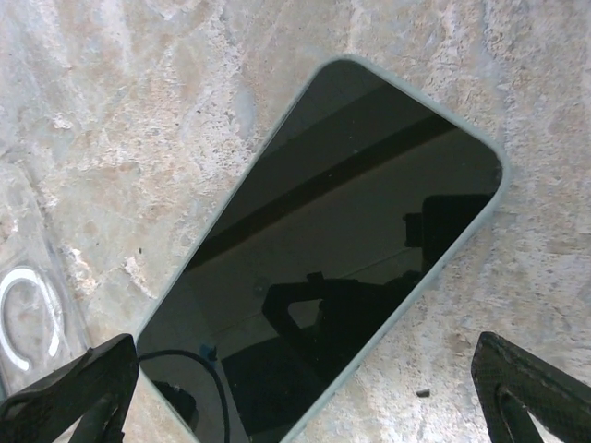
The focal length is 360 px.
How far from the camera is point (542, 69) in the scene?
0.349 feet

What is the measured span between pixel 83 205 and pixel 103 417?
0.418ft

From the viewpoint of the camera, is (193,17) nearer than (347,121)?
No

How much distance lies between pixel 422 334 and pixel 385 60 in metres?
0.093

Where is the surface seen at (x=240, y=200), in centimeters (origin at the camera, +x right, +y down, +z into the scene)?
(-2.1, -0.8, 13.3)

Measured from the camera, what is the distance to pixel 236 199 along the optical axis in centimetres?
13.3

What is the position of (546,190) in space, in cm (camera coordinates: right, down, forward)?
(7.3, -0.9, 10.6)

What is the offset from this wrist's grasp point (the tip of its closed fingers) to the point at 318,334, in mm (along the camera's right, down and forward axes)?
(4, 3, 26)

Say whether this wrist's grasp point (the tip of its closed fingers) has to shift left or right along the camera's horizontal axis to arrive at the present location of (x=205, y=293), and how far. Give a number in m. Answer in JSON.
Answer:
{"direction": "left", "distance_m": 0.038}

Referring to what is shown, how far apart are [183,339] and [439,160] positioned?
4.47 inches

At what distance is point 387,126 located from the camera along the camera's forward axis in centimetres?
11.4

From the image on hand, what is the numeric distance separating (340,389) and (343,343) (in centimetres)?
2.3

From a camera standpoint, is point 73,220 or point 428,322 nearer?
point 428,322

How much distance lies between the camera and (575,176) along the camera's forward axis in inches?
4.07

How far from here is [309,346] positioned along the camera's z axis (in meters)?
0.122

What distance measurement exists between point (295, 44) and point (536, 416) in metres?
0.134

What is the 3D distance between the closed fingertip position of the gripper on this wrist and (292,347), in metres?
0.032

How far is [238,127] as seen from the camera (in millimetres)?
145

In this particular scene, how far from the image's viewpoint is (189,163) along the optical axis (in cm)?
15.5

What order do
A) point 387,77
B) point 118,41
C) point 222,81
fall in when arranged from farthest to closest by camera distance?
point 118,41 > point 222,81 > point 387,77

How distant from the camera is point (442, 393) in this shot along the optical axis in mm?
116

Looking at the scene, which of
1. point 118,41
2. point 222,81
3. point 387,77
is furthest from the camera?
point 118,41

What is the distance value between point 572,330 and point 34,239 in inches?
9.47

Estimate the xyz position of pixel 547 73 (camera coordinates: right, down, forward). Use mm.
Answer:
(74, -44, 106)

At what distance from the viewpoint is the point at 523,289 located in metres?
0.108

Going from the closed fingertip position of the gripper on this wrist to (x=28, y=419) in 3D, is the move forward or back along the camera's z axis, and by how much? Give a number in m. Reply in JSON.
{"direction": "back", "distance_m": 0.036}

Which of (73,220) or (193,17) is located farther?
(73,220)
